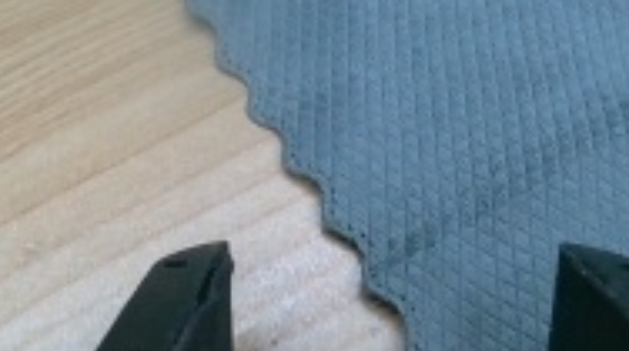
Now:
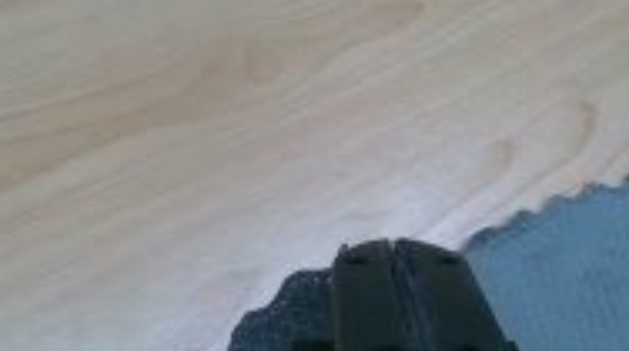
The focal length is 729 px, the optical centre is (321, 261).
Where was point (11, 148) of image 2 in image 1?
out of view
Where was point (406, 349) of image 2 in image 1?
on the gripper
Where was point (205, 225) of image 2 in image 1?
out of view
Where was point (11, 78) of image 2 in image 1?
out of view
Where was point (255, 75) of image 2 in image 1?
out of view
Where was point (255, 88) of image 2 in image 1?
out of view
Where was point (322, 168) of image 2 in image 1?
out of view
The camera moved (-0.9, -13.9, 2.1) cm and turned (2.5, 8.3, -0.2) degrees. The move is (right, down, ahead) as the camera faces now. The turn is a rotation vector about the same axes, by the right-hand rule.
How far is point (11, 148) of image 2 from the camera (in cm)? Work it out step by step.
Same point in image 1: out of view, so can't triangulate
Depth by eye ~ 18.3 cm
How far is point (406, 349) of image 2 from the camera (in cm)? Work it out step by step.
Same point in image 1: it moves with the camera, so can't triangulate
Depth by eye ~ 8.5 cm
